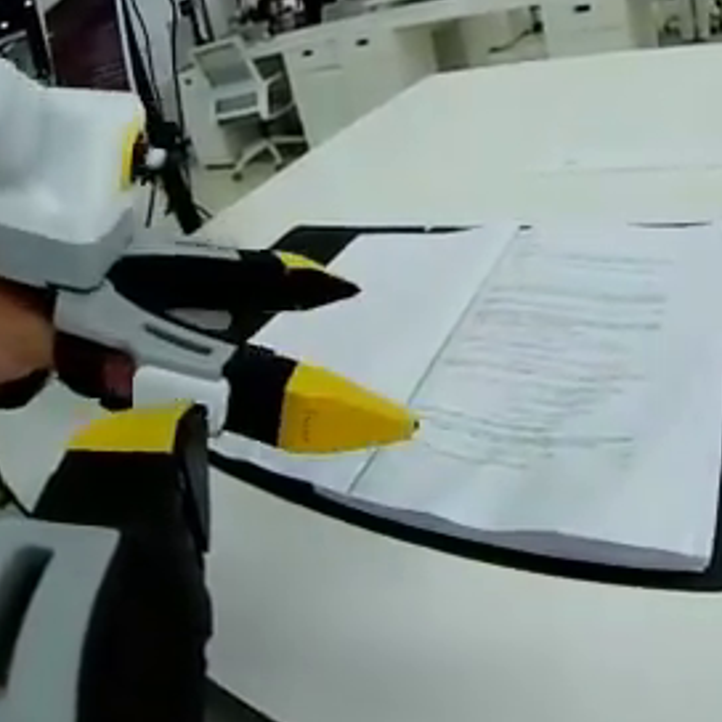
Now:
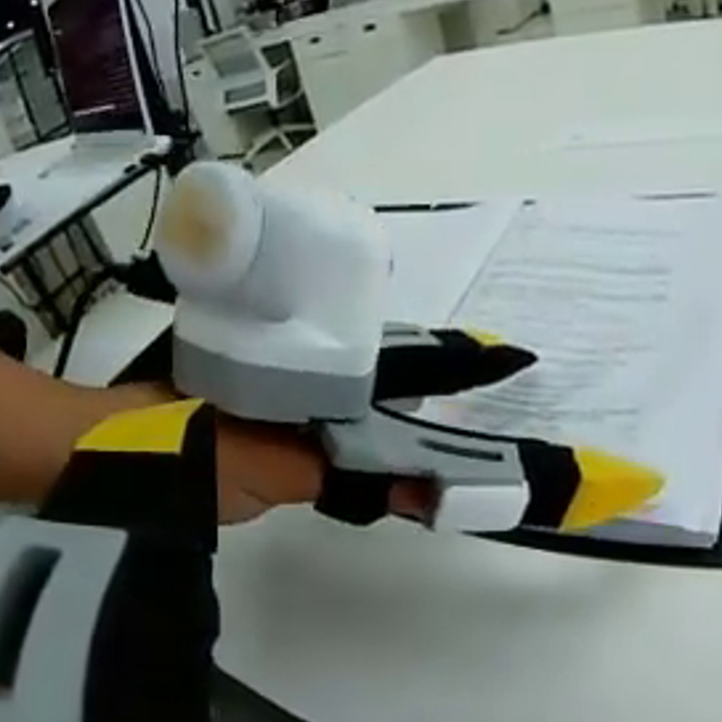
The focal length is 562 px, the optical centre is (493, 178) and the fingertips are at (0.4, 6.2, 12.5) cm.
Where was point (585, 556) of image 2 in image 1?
[577, 579]
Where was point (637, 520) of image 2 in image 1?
[630, 545]
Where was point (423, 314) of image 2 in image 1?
[419, 339]
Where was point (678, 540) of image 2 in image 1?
[670, 564]
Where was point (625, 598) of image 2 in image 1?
[617, 618]
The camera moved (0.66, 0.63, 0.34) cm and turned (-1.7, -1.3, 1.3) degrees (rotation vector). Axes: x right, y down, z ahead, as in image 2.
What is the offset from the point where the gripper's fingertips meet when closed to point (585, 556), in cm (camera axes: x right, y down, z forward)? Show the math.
In image 1: (577, 579)
Lens distortion: too large to triangulate
Depth by eye: about 20.1 cm
Right of the camera: about 3.9 cm
Down from the camera: about 16.4 cm
Offset = (right, down, depth) - fingertips = (3.9, 16.4, 20.1) - (0.4, 6.2, 12.5) = (3.5, 10.2, 7.6) cm
Between the fingers? no
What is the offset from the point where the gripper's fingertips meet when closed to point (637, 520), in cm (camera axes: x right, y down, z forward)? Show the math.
In image 1: (630, 545)
Lens distortion: too large to triangulate
Depth by eye: about 19.8 cm
Right of the camera: about 6.0 cm
Down from the camera: about 14.3 cm
Offset = (right, down, depth) - fingertips = (6.0, 14.3, 19.8) - (0.4, 6.2, 12.5) = (5.6, 8.1, 7.3) cm
Between the fingers? no
